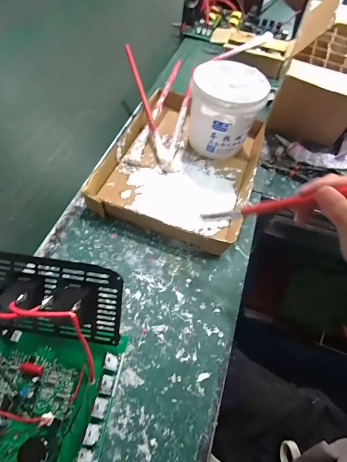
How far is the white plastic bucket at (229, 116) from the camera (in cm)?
48.1
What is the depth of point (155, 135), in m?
0.507
